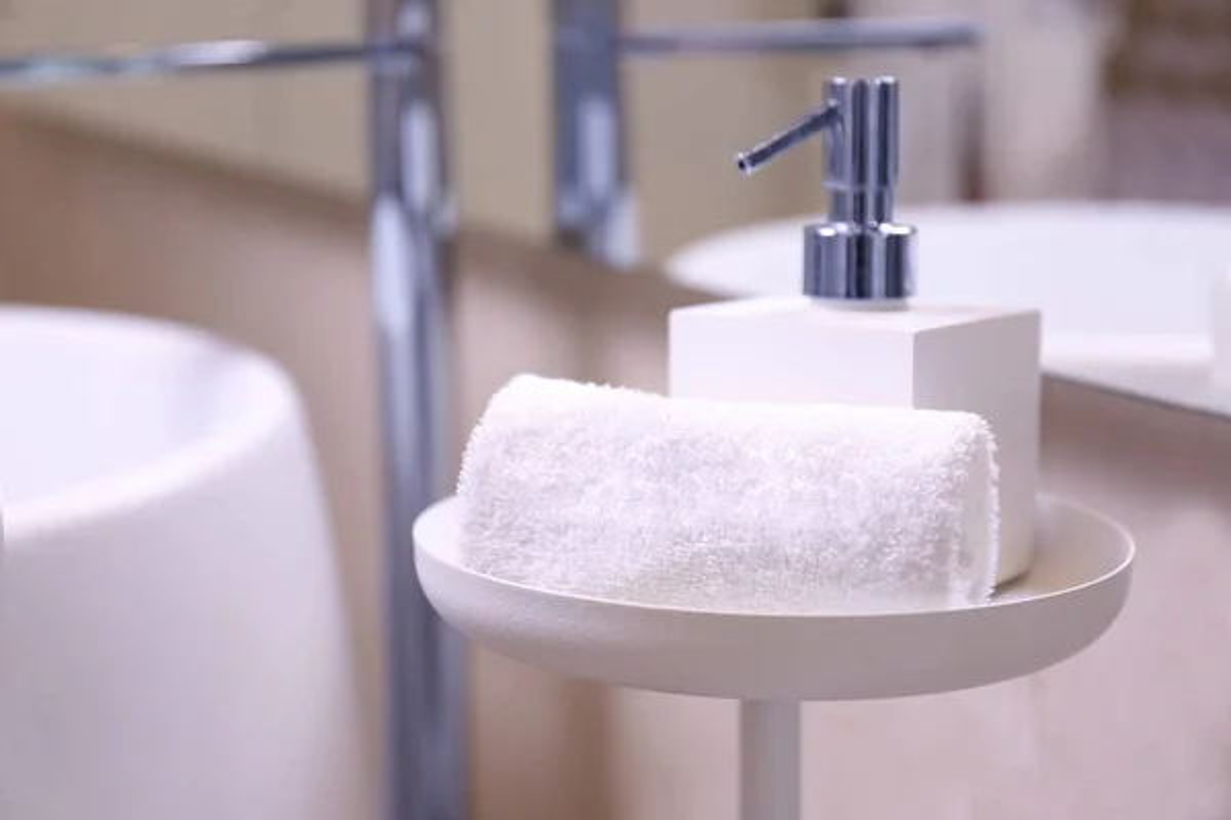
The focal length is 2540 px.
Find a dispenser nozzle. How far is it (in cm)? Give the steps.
Position in the image: (852, 193)
Endpoints: (840, 78), (864, 300)
Apparent size = √((864 - 840)² + (300 - 78)²) = 223 px
True size ≈ 6.5 cm
Distance from the camera = focal length · true size / apparent size = 2540 · 6.5 / 223 = 74.0 cm
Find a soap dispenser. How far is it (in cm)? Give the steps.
Position in the image: (870, 316)
Endpoints: (743, 156), (1030, 562)
Apparent size = √((1030 - 743)² + (562 - 156)²) = 497 px
True size ≈ 14.5 cm
Distance from the camera = focal length · true size / apparent size = 2540 · 14.5 / 497 = 74.1 cm
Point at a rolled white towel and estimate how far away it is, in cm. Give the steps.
Position in the image: (729, 503)
Endpoints: (462, 482), (996, 519)
Apparent size = √((996 - 462)² + (519 - 482)²) = 535 px
True size ≈ 14.3 cm
Distance from the camera = focal length · true size / apparent size = 2540 · 14.3 / 535 = 67.9 cm
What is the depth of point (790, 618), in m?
0.65
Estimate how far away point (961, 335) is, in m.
0.71
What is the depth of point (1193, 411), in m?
0.81
